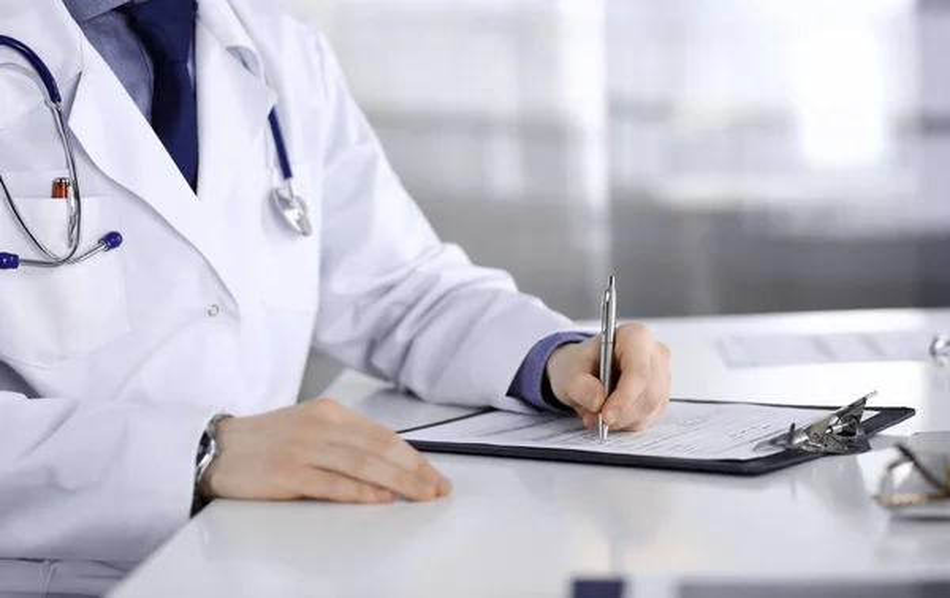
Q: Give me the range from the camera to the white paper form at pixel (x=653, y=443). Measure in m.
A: 1.37 metres.
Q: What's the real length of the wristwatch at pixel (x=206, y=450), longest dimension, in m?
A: 0.06 metres.
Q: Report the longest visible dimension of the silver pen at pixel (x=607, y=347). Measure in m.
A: 0.13 metres.
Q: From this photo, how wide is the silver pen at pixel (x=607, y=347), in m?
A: 0.01 metres.
